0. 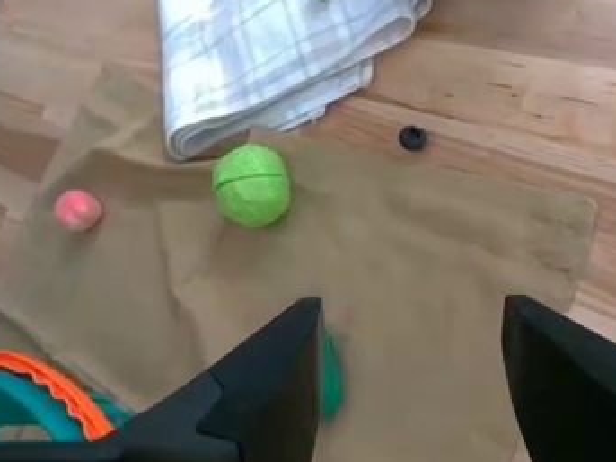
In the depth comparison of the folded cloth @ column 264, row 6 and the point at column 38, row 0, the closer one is the folded cloth @ column 264, row 6.
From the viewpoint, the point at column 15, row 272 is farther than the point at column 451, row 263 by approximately 21.5 centimetres.
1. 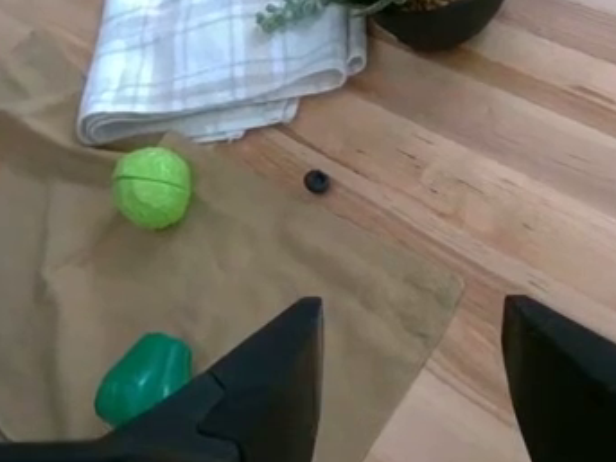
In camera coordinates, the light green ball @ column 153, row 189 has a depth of 36.6 centimetres.
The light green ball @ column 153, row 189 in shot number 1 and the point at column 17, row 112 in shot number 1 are 16.5 centimetres apart.
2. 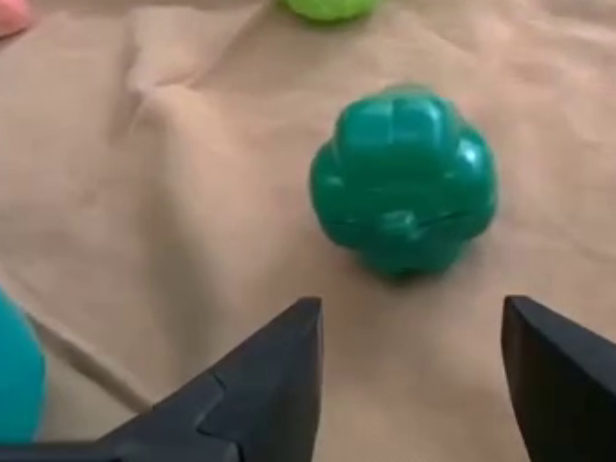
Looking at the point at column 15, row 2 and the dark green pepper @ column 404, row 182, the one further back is the point at column 15, row 2.
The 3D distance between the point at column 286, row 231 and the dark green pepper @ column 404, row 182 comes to 5.7 centimetres.
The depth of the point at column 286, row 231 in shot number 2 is 18.2 centimetres.
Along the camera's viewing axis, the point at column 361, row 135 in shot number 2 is 13.9 centimetres out.
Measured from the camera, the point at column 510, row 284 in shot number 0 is 29.8 centimetres away.
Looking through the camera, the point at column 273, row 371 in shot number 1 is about 7.6 centimetres away.
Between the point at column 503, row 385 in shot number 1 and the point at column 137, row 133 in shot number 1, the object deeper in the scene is the point at column 137, row 133 in shot number 1.
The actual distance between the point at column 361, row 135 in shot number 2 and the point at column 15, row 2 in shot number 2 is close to 24.2 centimetres.
